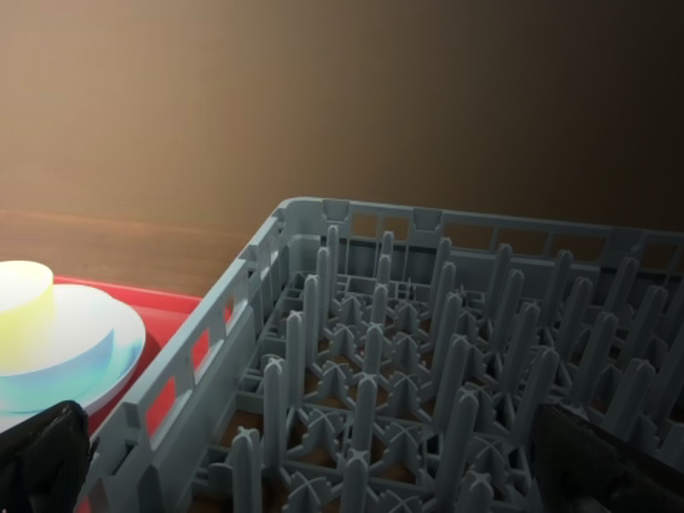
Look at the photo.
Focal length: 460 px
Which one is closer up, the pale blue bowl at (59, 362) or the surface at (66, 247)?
The pale blue bowl at (59, 362).
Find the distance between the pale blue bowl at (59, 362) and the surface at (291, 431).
16.3 centimeters.
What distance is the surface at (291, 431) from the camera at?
31.4 centimeters.
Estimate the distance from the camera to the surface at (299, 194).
62.3 centimeters.
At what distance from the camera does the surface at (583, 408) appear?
35.2 centimeters.
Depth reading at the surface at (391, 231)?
49.2 centimeters.
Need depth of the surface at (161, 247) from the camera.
59.3 centimeters.
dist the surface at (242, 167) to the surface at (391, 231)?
24.2 centimeters.
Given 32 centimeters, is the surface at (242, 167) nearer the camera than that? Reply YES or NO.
NO.
